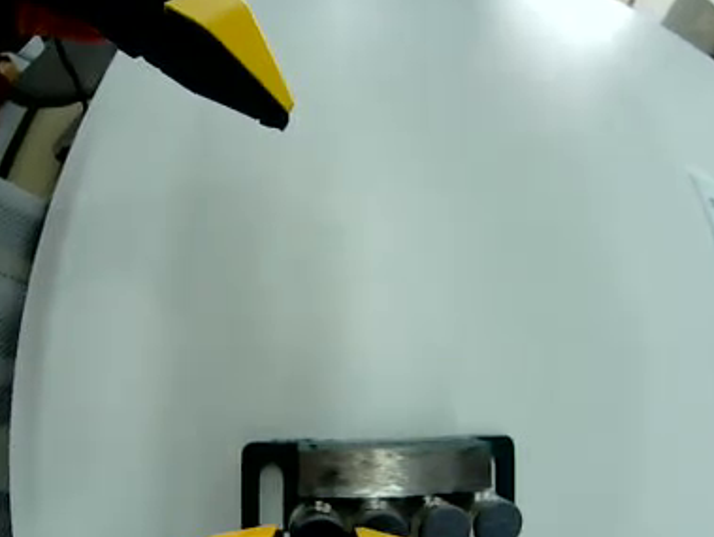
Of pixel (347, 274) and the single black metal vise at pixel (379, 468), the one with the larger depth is pixel (347, 274).
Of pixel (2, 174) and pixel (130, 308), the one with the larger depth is pixel (2, 174).
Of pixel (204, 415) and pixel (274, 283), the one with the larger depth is pixel (274, 283).
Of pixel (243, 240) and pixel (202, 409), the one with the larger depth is pixel (243, 240).
